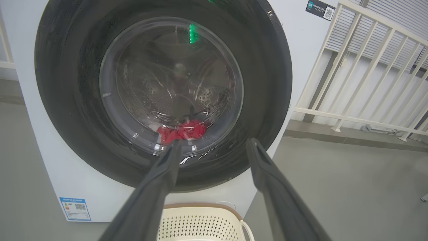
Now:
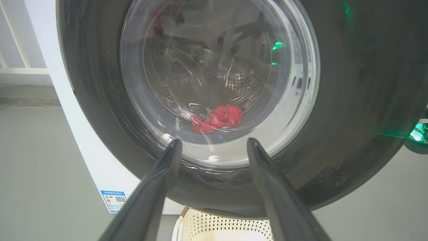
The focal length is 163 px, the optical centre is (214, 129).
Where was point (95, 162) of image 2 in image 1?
[57, 168]
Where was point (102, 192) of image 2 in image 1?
[61, 199]
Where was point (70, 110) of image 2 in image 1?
[36, 117]
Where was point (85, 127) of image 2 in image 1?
[50, 133]
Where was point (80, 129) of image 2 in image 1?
[45, 136]
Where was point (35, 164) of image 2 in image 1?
out of view
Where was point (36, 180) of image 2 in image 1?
out of view
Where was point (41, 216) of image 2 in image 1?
out of view
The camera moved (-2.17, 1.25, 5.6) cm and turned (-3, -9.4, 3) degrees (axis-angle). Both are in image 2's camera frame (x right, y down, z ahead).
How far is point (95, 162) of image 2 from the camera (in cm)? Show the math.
Same point in image 1: (57, 168)
Lens distortion: too large to triangulate
Estimated depth ≈ 40.3 cm
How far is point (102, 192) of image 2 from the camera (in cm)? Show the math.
Same point in image 1: (61, 199)
Lens distortion: too large to triangulate
Estimated depth ≈ 46.3 cm
